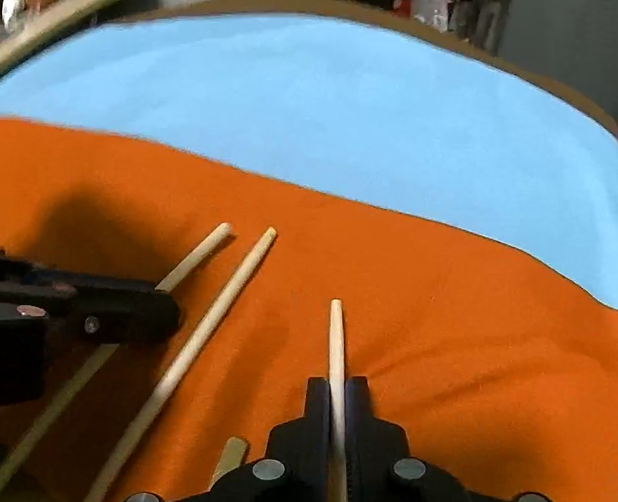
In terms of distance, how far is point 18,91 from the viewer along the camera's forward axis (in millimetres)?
257

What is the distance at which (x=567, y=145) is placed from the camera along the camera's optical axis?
20.1 centimetres

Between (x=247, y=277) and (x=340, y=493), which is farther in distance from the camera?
(x=247, y=277)

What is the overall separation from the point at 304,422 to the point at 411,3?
150.4cm

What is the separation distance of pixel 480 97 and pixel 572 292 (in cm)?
13.1

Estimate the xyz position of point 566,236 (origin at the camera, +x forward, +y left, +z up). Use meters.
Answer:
(0.165, -0.122, 0.009)

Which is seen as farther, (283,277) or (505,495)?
(283,277)

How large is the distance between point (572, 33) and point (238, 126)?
2.884 ft

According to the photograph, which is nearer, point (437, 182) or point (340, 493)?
point (340, 493)

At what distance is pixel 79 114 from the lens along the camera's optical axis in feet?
0.71

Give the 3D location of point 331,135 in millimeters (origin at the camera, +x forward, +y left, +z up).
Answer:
(195, -11, 57)

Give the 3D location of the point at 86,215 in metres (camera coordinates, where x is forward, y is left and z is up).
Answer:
(0.170, 0.105, 0.019)

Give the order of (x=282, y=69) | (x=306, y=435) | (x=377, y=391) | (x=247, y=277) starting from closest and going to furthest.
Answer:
1. (x=306, y=435)
2. (x=377, y=391)
3. (x=247, y=277)
4. (x=282, y=69)

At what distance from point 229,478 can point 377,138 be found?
0.549ft

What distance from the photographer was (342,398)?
11.6 centimetres

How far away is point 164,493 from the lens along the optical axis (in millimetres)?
104

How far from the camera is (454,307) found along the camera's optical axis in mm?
143

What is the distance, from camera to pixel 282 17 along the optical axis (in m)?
0.27

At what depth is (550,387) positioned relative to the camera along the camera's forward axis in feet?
0.41

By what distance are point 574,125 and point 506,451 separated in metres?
0.21

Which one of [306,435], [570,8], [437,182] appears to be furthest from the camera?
[570,8]

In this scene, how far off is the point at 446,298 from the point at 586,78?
37.01 inches

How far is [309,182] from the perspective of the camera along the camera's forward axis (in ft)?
0.58
